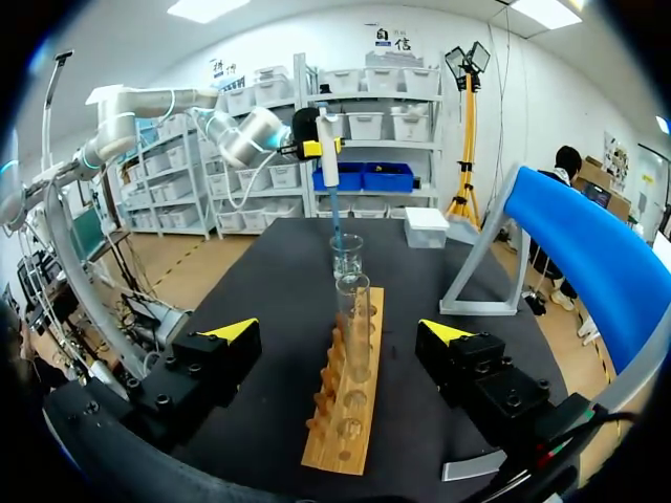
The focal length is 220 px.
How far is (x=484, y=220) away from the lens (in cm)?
222.3

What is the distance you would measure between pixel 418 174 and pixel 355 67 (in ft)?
4.368

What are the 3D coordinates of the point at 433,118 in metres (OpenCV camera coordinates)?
(0.899, -1.214, 1.744)

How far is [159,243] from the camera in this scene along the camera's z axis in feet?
7.881

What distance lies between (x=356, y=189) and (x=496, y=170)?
5.394ft

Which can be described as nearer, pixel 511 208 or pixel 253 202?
pixel 511 208

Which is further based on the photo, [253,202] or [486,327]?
[253,202]

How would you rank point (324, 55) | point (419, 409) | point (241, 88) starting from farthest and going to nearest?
point (324, 55) → point (241, 88) → point (419, 409)

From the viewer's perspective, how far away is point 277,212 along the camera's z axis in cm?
207.1

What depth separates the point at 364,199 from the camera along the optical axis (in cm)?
214.3

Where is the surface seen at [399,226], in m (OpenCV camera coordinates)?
(0.185, -0.056, 0.666)

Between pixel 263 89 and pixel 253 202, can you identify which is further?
pixel 253 202

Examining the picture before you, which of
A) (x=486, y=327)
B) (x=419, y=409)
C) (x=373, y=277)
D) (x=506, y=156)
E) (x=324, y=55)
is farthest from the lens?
(x=506, y=156)

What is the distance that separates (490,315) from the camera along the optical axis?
326 millimetres

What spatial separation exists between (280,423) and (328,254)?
0.408m

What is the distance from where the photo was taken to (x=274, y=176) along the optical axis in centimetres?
196.2

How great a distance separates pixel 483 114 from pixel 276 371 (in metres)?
2.634

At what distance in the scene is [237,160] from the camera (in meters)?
0.497

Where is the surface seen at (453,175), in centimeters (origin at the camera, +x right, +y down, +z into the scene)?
(121.4, -74.6, 207.0)

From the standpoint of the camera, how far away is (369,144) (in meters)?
1.644

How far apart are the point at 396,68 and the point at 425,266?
169.3cm

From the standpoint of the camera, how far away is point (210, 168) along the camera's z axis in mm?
2283

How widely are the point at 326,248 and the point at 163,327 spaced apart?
0.985 meters
